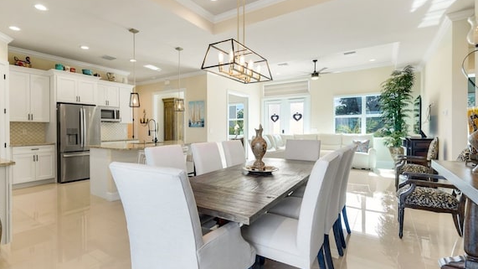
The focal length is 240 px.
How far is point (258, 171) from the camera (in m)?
2.421
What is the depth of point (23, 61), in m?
4.773
